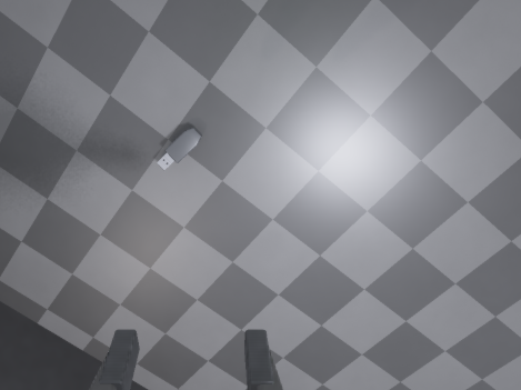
- How far forward, along the gripper's axis, is the plug from the tips of the jaws? No need to be exact. Spell it out.
- One hundred forty-nine millimetres.
- How far forward, along the gripper's axis, is the surface at 53,26 from the tips of the jaws? No need to be exact. Spell it out.
- One hundred seventy-nine millimetres.
- How far forward, along the gripper's axis, is the surface at 502,300 from the tips of the jaws? No need to be exact. Spell it out.
- One hundred twenty-six millimetres.
- Should the TCP slide left or right to align with the plug?
- Left.
- I need to line up with the surface at 53,26. How far sideways? No need to be exact. Spell it out.
- Left by one hundred five millimetres.
- How big is the sideways gap from the hand to the surface at 502,300, and which way? No need to be exact. Spell it out.
- Right by two hundred fifty-one millimetres.
- wrist cam: the plug above or below the jaws' center line, how far
No need to be exact. Spell it out.
- Up by seventeen millimetres.
